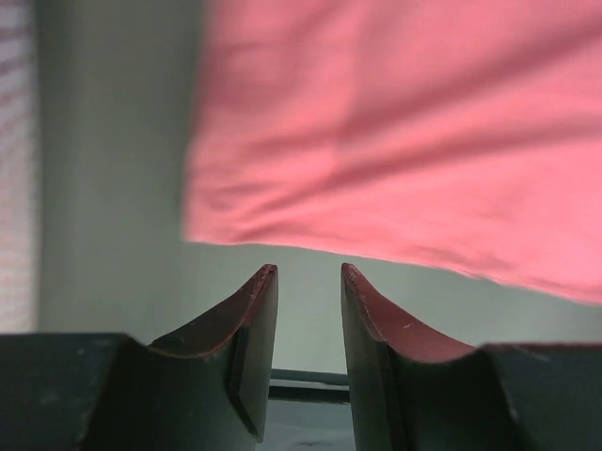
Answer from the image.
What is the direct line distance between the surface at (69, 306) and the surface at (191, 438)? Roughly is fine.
The vector from the surface at (69, 306) to the surface at (191, 438) has a length of 25cm.
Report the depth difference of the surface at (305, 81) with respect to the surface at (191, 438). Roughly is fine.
Along the optical axis, the surface at (305, 81) lies beyond the surface at (191, 438) by 13cm.
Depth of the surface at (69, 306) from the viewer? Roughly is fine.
The picture puts the surface at (69, 306) at a depth of 25cm.
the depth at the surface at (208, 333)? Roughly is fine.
The estimated depth of the surface at (208, 333) from the camera is 8cm.
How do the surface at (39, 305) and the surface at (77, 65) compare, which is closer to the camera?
Between the surface at (39, 305) and the surface at (77, 65), the lens is nearest to the surface at (77, 65).
